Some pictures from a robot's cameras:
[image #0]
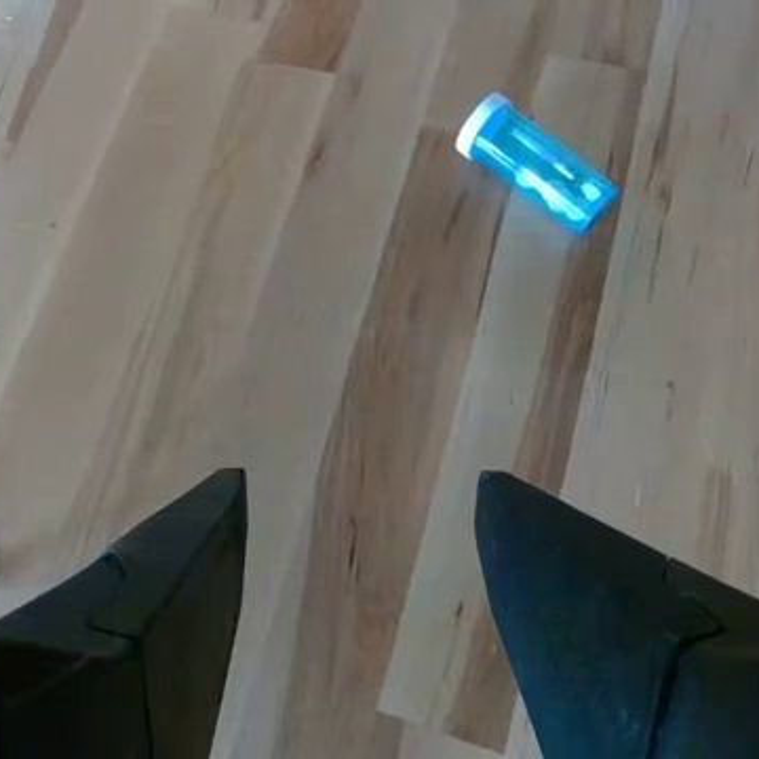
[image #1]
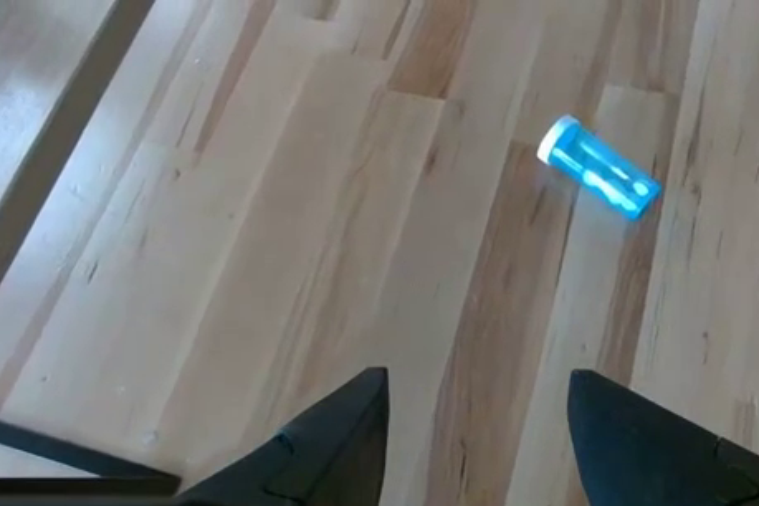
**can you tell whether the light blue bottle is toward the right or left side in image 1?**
right

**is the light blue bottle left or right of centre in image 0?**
right

